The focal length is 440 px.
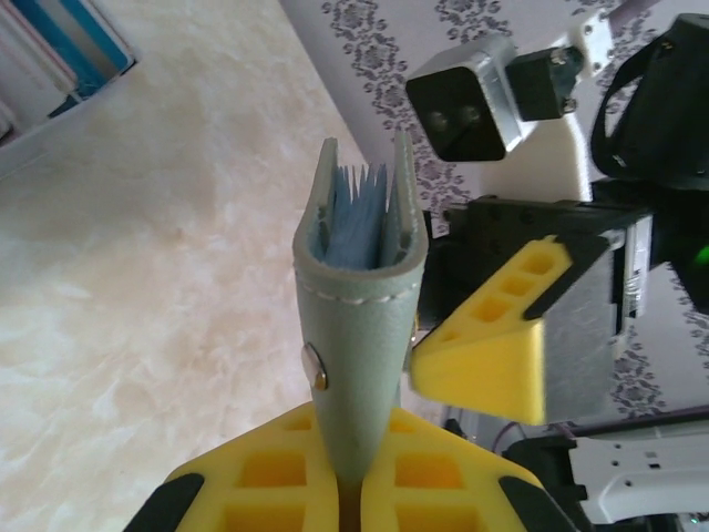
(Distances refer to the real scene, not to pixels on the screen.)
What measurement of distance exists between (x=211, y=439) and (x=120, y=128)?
0.220 meters

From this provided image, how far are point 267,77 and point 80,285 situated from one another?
1.120 ft

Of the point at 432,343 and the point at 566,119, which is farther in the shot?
the point at 566,119

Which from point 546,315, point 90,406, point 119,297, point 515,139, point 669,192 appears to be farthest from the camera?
point 119,297

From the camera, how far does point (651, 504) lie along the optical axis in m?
0.372

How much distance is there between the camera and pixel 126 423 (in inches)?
9.35

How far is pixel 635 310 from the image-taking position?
0.158 metres

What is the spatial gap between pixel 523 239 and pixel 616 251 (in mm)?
40

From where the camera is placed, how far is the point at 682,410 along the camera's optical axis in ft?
2.157

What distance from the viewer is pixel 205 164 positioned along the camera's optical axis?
0.359 meters

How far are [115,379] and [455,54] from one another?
23.6cm

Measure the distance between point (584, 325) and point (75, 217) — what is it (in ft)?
0.871

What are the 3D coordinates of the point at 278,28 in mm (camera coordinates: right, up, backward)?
(-88, 311, -557)

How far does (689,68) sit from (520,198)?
0.080 metres

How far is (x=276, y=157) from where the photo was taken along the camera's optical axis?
44.9cm

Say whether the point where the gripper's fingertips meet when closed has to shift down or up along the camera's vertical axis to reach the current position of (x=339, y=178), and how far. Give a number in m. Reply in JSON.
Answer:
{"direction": "up", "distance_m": 0.051}

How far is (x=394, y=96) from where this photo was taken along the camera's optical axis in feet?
2.046

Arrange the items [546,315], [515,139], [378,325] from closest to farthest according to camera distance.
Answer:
[378,325] → [546,315] → [515,139]

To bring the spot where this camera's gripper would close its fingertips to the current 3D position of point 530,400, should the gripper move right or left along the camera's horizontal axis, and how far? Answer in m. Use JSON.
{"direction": "right", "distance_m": 0.051}

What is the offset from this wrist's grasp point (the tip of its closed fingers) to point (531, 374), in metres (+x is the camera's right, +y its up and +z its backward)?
(0.050, 0.006, -0.025)

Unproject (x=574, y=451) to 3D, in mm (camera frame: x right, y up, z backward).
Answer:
(226, -181, -429)

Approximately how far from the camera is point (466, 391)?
0.126 meters

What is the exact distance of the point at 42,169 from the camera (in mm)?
247

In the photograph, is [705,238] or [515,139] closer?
[515,139]

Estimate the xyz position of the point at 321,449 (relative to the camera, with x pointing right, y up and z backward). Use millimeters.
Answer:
(-4, -29, -71)

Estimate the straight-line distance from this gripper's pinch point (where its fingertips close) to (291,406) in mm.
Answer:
268

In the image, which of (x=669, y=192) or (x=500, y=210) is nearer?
(x=500, y=210)
